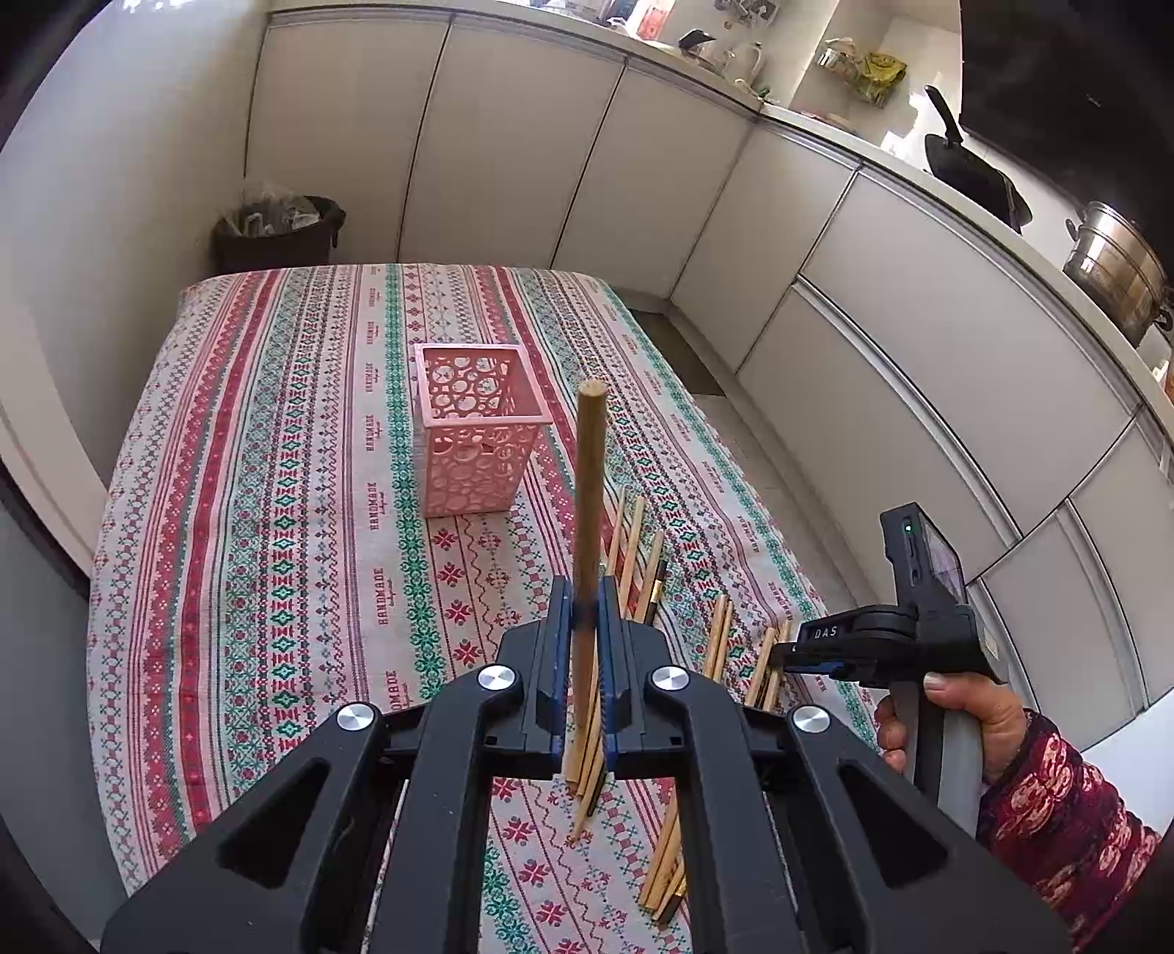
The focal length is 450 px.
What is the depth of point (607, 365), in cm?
50.4
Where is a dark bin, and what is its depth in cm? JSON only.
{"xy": [303, 246], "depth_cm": 60.4}
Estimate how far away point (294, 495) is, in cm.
27.4
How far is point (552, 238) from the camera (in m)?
1.028
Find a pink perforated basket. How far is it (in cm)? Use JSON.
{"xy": [467, 425], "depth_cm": 24.4}
